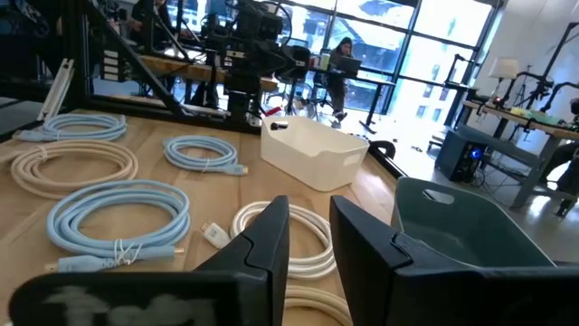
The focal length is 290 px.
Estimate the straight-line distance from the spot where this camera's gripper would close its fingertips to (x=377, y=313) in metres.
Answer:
0.042

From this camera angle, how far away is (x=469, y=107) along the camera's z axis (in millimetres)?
3451

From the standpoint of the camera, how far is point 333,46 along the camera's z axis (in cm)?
416.7

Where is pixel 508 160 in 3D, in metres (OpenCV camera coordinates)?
(2.531, -0.026, 3.356)

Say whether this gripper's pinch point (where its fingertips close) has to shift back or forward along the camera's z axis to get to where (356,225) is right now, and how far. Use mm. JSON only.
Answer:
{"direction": "back", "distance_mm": 26}

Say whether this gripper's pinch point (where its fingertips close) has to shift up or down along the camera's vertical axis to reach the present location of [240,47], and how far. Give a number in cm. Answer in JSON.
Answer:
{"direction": "up", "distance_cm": 23.1}

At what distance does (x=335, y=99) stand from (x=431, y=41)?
1776 millimetres

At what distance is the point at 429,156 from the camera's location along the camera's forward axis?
3978mm

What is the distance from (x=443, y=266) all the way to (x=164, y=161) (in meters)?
0.504

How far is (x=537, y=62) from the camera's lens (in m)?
3.415

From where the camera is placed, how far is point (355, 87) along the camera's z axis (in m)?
4.296

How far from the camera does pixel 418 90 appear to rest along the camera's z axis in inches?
173.92

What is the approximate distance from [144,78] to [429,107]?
15.157 ft

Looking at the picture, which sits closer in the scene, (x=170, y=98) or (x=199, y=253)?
(x=199, y=253)

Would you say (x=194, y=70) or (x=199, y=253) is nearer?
(x=199, y=253)

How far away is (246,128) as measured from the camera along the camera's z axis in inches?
28.90

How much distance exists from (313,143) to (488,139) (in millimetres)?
3328

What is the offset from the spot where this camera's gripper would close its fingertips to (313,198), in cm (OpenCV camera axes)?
(3.0, 4.1, 38.1)

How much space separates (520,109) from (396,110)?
1.618 m

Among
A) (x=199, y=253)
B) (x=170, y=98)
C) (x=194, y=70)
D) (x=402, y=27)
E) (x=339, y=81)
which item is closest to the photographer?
(x=199, y=253)

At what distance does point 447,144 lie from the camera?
346.8 centimetres

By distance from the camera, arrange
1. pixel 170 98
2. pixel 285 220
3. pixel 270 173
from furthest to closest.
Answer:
pixel 170 98 > pixel 270 173 > pixel 285 220

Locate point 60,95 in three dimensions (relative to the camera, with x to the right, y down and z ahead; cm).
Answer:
(-47.1, -13.8, 59.8)

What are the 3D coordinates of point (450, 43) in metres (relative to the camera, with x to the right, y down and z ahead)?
(2.322, -1.707, 4.186)

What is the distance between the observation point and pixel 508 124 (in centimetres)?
354.1

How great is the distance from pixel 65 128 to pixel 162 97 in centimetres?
21.0

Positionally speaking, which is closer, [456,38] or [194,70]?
[194,70]
